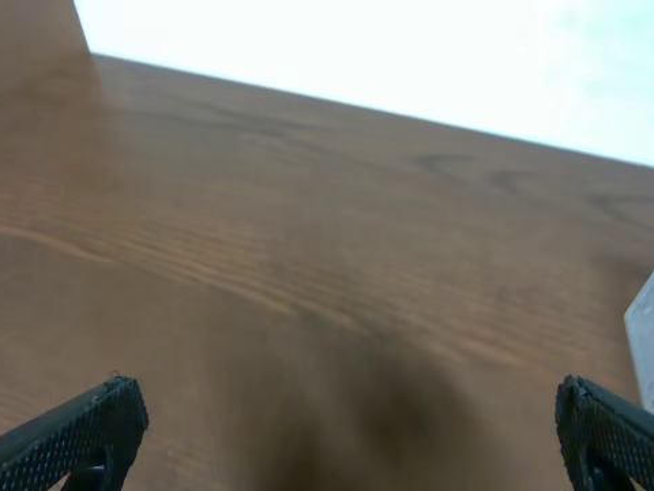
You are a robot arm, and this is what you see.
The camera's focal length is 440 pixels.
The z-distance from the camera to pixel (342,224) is 431 millimetres.
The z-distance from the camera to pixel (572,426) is 87 millimetres.
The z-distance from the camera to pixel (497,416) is 299 millimetres.
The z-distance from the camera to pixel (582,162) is 530 millimetres.
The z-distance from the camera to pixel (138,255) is 389 millimetres.
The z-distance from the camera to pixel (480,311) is 363 millimetres.
